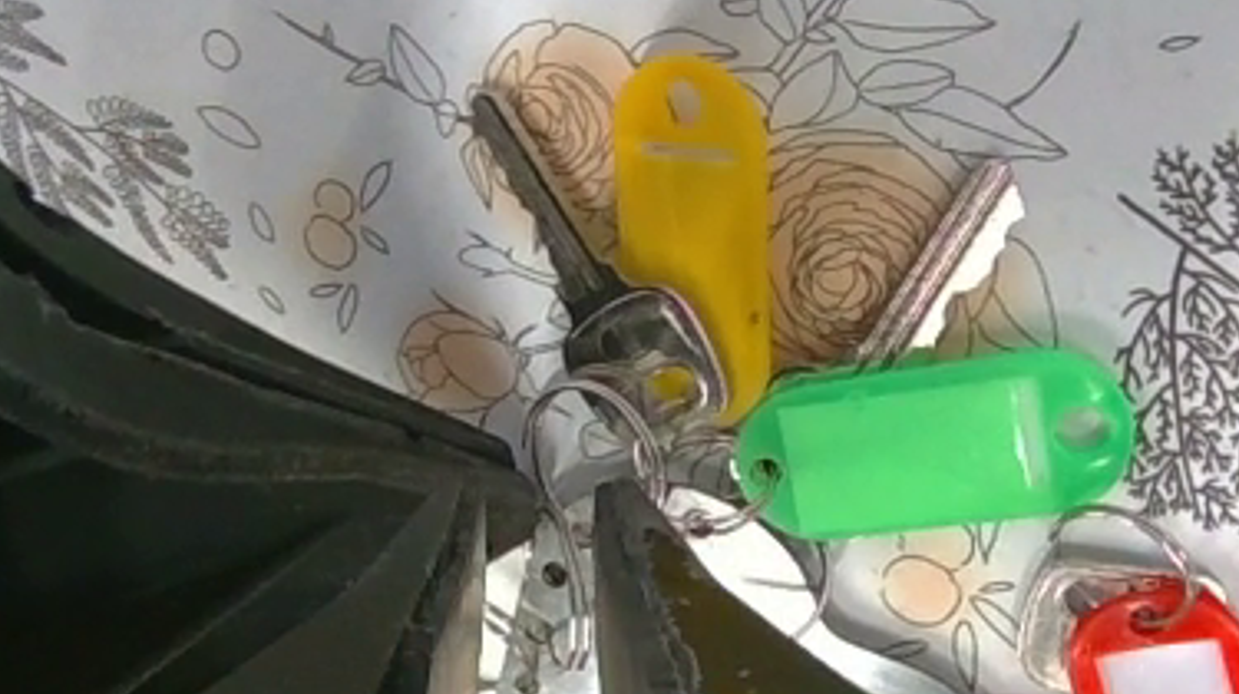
**To slide the red tag at x=1141, y=672 away from the green tag at x=854, y=451, which way do I push it, left or right, from the camera's view?**
Right.

**If y coordinates were measured upward from the bottom edge of the photo, which of the green tag at x=854, y=451 or the yellow tag at x=692, y=137 would have the smaller y?**
The green tag.

**Between the green tag at x=854, y=451 and the image centre, which has the larger pixel x-coordinate, the object or the centre?**
The object.

**From which side should air be blown at the red tag at x=1141, y=672 to move it toward the photo's middle, right or left?**
Right.

**If y counts upward from the bottom of the image, does max(y of the red tag at x=1141, y=672, y of the yellow tag at x=692, y=137) equal the y of the red tag at x=1141, y=672?**
No.

